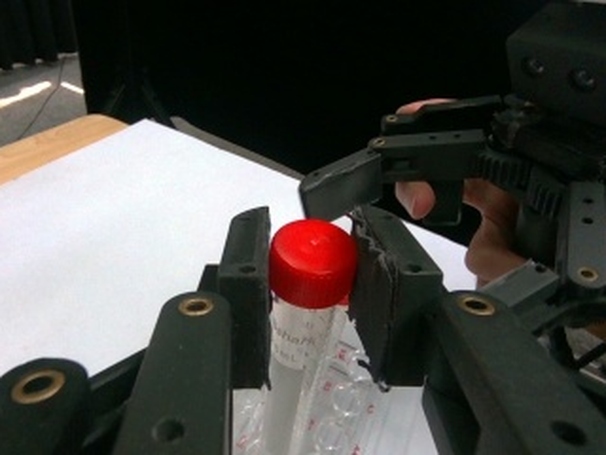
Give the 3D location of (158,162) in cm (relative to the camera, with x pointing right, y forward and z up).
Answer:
(-17.4, 48.2, 7.8)

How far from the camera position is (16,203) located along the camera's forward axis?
380 mm

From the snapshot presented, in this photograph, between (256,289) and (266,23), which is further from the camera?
(266,23)

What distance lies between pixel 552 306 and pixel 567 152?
0.066 meters

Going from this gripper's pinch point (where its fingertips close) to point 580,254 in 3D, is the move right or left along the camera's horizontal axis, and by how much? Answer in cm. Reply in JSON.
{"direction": "right", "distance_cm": 8.4}

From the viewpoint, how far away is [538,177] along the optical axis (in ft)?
0.560

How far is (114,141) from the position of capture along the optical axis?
0.499m

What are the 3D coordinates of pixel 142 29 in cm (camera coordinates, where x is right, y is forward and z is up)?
(-50.8, 126.5, 62.8)

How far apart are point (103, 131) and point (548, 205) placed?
54.8cm

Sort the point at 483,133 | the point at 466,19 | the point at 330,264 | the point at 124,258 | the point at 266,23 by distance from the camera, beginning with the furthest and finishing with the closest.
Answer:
1. the point at 266,23
2. the point at 466,19
3. the point at 124,258
4. the point at 483,133
5. the point at 330,264

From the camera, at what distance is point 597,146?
6.25 inches

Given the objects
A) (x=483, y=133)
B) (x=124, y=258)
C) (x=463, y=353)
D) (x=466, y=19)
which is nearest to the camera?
(x=463, y=353)

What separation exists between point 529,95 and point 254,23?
984 mm

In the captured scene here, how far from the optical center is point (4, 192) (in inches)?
15.32

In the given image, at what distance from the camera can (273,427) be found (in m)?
0.125

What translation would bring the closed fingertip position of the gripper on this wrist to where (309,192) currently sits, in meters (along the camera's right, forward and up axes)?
(0.001, 0.070, 0.023)

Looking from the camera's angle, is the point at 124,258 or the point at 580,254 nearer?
the point at 580,254

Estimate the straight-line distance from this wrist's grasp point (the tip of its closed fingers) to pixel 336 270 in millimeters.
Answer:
22

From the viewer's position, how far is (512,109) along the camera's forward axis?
7.55 inches

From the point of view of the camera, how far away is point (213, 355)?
5.6 centimetres

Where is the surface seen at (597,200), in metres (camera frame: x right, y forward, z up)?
(0.102, 0.149, 0.009)

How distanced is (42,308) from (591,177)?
34.3cm

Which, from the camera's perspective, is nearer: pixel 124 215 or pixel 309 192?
pixel 309 192

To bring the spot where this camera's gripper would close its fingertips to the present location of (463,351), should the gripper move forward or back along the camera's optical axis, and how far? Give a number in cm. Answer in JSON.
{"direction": "back", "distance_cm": 5.1}

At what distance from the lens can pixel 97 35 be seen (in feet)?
4.197

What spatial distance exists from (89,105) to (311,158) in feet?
2.894

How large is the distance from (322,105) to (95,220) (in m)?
0.745
